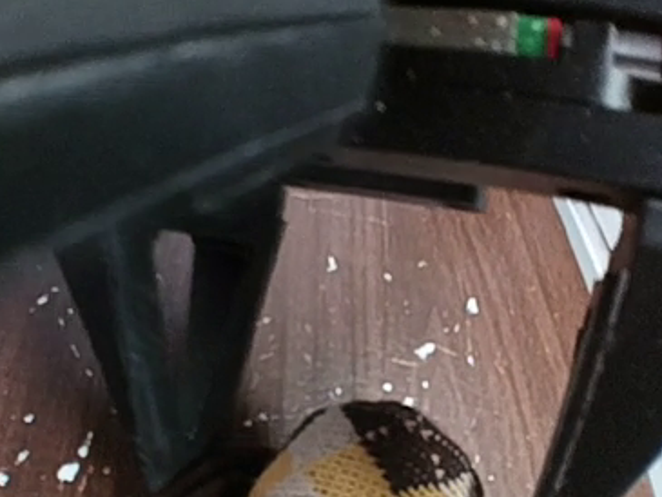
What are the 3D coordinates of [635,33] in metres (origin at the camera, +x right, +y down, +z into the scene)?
(0.038, -0.027, 0.067)

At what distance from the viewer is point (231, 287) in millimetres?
134

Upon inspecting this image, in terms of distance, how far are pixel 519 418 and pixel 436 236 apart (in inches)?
3.03

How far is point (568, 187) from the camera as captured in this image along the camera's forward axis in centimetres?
6.9

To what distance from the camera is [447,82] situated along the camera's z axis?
0.238 ft

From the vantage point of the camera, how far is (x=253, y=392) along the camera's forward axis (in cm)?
15.4

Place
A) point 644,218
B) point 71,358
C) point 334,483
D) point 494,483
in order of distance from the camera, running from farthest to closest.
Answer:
point 494,483, point 71,358, point 334,483, point 644,218

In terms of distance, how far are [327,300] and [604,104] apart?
12.9 cm

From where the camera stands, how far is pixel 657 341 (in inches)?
2.55

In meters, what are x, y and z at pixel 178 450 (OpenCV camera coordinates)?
(-0.030, 0.039, 0.112)

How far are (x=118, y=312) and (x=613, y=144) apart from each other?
0.081 meters

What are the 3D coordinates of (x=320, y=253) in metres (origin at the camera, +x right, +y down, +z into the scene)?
(-0.004, 0.002, 0.200)

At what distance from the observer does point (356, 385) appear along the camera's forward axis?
0.167 meters

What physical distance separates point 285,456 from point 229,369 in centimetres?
2.9

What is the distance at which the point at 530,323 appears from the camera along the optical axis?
21.6 cm

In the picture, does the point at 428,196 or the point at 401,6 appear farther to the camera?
the point at 428,196

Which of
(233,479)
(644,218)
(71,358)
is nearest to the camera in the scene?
(644,218)

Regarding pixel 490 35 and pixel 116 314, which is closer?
pixel 490 35

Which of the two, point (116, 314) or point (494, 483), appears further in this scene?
point (494, 483)

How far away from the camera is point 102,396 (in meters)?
0.137

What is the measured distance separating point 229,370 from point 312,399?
36 millimetres

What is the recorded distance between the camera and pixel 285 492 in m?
0.098

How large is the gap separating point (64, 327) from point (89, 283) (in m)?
0.053
